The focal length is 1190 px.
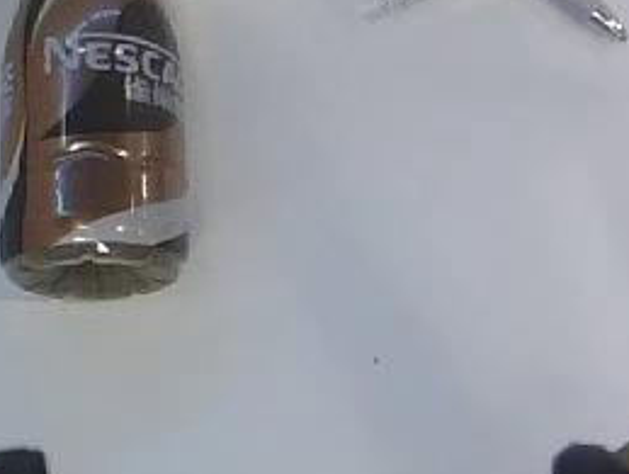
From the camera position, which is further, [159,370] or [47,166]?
[159,370]

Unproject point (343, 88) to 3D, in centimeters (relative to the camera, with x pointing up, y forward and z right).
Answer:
(5.3, 43.0, 1.0)

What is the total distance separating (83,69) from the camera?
0.355 m

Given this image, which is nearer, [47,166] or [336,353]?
[47,166]

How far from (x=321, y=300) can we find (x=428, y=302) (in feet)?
0.124

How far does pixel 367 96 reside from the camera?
431 mm

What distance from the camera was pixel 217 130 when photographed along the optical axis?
417 mm

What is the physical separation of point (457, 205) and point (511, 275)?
0.031m

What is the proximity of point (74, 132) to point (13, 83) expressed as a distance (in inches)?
1.21

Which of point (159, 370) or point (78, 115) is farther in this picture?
point (159, 370)

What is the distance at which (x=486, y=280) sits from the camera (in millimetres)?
420

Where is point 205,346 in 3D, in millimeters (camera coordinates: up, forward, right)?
(-36, 396, -36)

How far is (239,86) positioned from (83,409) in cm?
12.5

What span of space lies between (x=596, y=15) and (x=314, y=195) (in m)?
0.129

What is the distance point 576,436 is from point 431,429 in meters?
0.051

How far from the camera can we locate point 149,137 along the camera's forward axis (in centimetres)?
35.6

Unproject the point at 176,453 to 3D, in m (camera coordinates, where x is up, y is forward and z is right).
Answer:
(-0.070, 0.385, -0.045)

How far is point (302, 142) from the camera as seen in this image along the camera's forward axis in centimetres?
42.1

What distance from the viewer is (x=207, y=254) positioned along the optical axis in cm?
40.4

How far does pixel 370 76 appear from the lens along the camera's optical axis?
1.421 ft

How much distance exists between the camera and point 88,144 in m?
0.348
